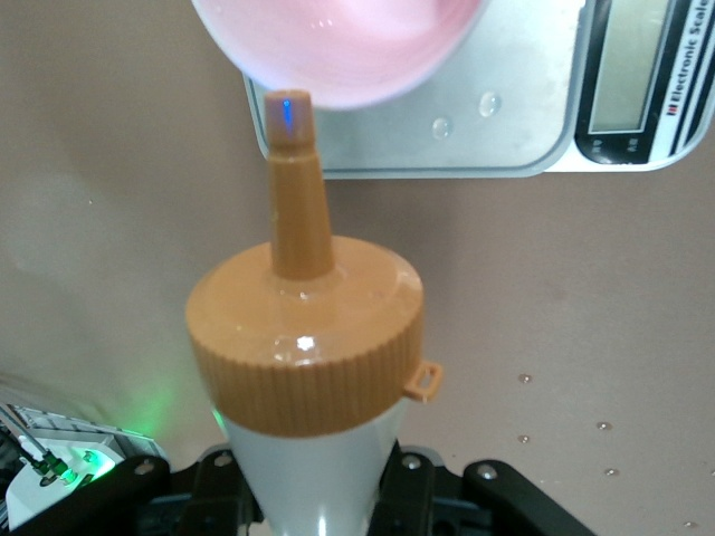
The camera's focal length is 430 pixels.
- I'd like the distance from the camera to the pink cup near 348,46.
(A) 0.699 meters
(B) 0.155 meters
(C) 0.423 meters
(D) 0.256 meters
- B
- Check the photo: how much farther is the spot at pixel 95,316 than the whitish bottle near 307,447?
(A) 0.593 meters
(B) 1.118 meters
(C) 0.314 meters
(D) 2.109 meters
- C
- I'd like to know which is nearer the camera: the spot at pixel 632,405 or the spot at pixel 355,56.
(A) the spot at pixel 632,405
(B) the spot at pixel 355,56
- B
